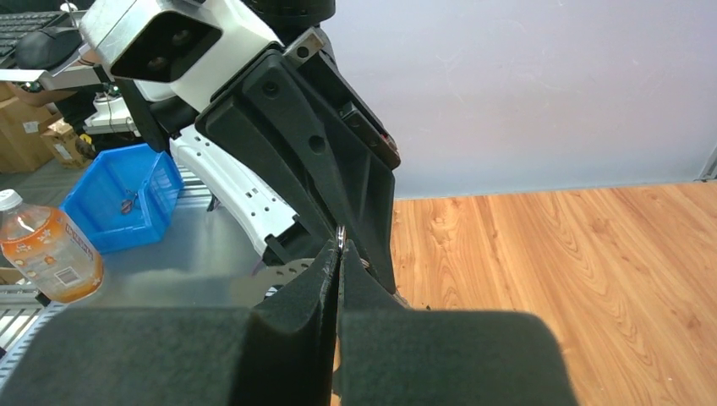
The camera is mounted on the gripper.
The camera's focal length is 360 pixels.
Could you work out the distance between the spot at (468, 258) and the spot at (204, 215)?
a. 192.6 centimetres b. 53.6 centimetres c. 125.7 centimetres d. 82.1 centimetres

b

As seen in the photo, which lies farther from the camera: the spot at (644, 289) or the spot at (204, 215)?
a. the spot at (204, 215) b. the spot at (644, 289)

a

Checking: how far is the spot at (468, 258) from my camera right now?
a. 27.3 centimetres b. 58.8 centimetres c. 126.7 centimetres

b

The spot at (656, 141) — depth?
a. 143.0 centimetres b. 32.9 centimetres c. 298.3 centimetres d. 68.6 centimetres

d

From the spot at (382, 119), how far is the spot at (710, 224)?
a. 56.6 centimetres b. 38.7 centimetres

a

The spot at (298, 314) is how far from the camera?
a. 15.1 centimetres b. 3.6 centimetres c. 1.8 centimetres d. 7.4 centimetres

d

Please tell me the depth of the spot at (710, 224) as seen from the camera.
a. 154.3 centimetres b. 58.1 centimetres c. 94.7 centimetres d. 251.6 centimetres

b

